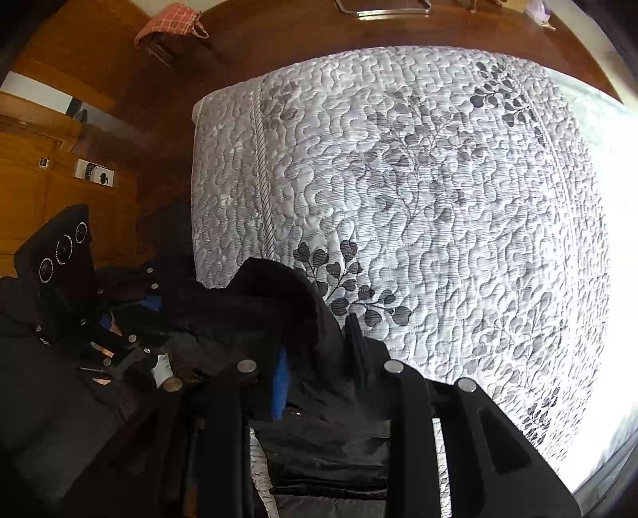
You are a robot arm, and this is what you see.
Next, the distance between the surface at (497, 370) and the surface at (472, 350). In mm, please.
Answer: 66 millimetres
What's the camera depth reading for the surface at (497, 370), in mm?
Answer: 255 millimetres
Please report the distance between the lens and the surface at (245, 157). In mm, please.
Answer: 336 millimetres
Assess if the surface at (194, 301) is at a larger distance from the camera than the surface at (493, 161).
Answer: no
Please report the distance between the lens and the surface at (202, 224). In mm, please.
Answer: 348 millimetres
